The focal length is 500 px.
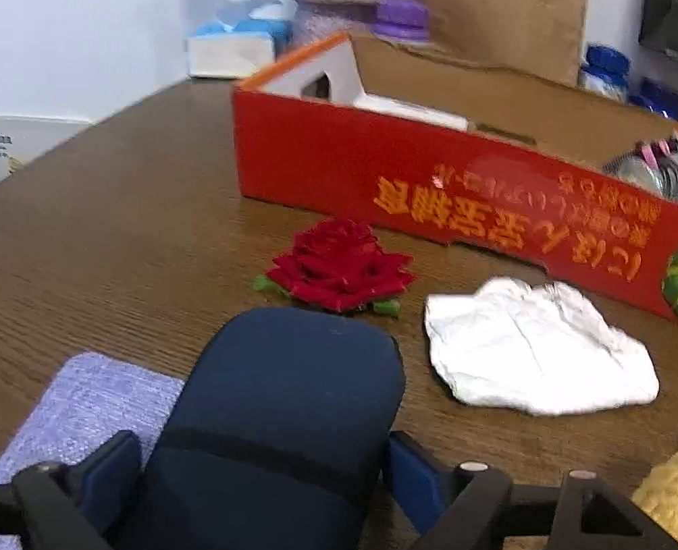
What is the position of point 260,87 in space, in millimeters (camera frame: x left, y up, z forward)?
(44, 114, 285)

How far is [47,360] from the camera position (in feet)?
0.611

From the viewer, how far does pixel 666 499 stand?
4.21 inches

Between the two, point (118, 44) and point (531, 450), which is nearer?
point (531, 450)

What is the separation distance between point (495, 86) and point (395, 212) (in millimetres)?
228

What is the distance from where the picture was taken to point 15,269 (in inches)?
9.23

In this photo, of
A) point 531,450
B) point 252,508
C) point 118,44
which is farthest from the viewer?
point 118,44

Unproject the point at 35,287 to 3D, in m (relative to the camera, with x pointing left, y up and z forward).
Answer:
(0.155, -0.004, 0.224)

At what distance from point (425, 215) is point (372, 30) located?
0.315 meters

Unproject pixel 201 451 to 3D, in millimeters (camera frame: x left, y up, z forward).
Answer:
(33, -43, 114)

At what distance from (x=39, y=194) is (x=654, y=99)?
603 millimetres

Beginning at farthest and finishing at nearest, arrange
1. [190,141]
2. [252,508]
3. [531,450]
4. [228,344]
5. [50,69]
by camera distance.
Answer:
[50,69]
[190,141]
[531,450]
[228,344]
[252,508]

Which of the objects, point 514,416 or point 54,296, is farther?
point 54,296

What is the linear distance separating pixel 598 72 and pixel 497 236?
359 millimetres

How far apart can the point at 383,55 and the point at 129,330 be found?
1.150 feet

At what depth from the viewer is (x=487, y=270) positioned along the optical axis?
0.260 m

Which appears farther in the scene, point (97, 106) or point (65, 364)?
point (97, 106)

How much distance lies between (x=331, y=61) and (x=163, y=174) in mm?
171

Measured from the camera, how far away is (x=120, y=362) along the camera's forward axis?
187mm

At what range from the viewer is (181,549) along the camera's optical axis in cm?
9.6

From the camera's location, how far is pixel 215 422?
12.0 centimetres

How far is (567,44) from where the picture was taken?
0.457 m

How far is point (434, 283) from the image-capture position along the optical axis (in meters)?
0.248
